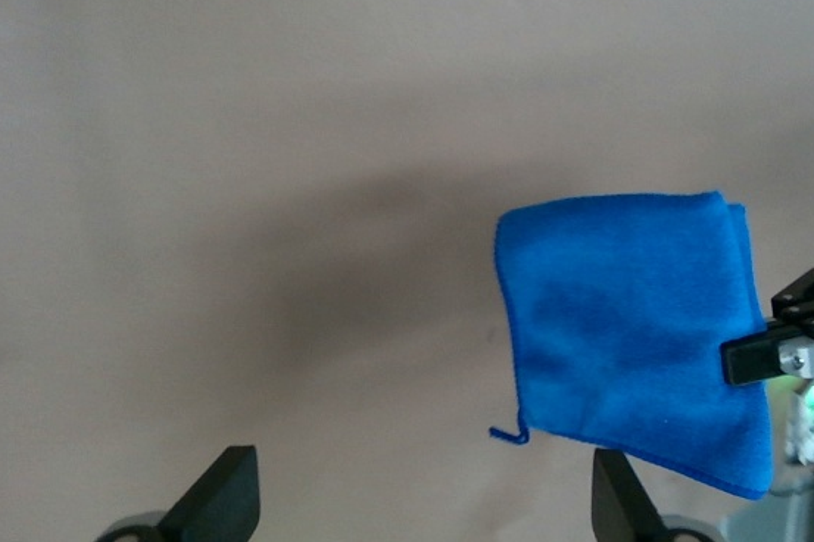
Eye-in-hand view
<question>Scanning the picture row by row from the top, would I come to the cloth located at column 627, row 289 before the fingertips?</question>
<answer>Yes.</answer>
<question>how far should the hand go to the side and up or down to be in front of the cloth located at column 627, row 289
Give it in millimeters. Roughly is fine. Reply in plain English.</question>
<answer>To line the gripper up with the cloth, it should move 117 mm to the right and 30 mm up.</answer>
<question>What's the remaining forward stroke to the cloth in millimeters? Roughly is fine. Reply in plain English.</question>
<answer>The cloth lies ahead of the gripper tips, along the gripper axis, by 207 mm.</answer>
